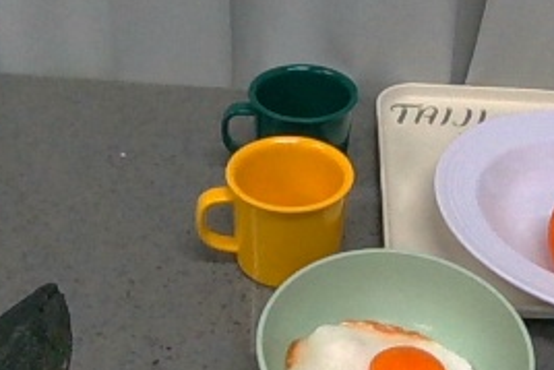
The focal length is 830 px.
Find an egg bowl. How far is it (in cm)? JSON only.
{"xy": [418, 292], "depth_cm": 46.2}
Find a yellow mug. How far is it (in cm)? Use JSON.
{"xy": [288, 182], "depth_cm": 53.1}
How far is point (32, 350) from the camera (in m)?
0.09
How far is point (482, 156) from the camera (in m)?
0.60
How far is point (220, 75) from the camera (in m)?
0.72
